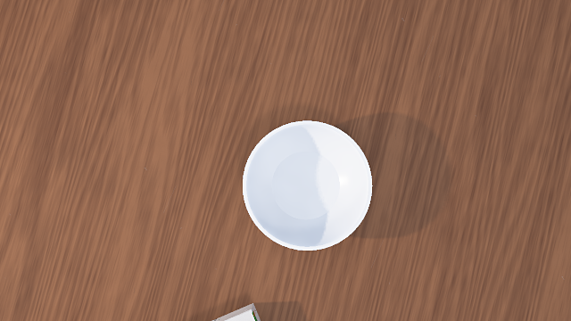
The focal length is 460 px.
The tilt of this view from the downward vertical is 4 deg.
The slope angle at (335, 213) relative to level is 39 deg.
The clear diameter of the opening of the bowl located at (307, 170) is 4.5 inches.
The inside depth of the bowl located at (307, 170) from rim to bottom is 1.4 inches.
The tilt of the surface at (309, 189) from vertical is 90 deg.
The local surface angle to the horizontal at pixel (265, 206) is 45 deg.
